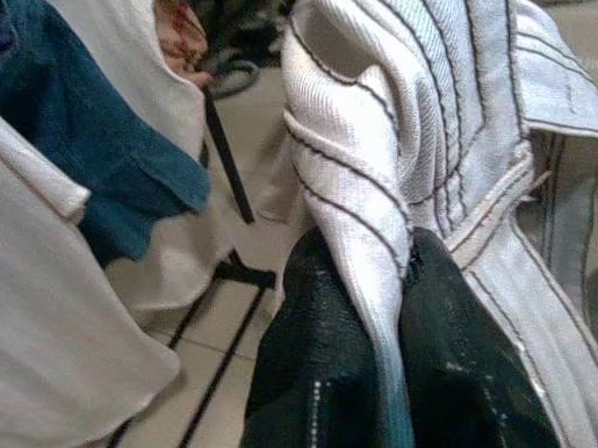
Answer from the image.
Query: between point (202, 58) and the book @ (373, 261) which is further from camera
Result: This image doesn't seem to have a book in it.
Query: Say whether point (475, 11) sits closer to the lens than point (117, 417) does. (Y/N)
Result: Y.
